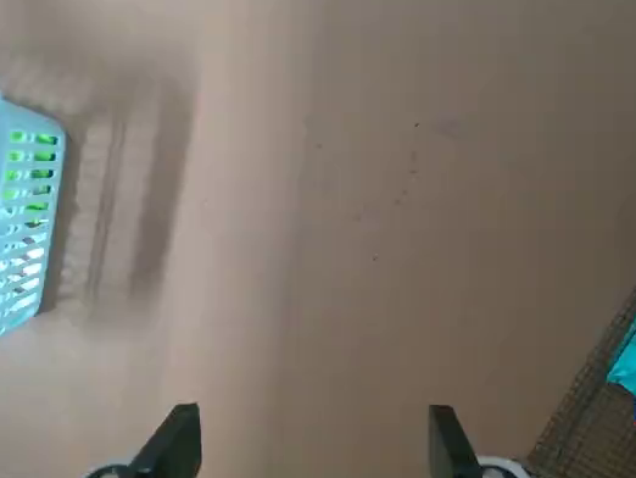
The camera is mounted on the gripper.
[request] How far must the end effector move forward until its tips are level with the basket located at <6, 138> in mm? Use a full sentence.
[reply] Counting only the direction the gripper points, the basket located at <6, 138> is ahead of the jaw tips by 263 mm.
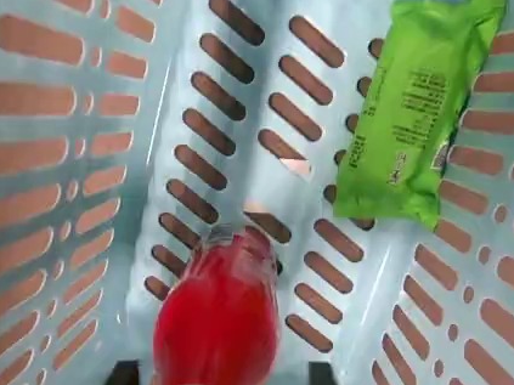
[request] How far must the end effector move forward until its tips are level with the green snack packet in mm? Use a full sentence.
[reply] Counting only the direction the gripper points, the green snack packet is ahead of the jaw tips by 86 mm.
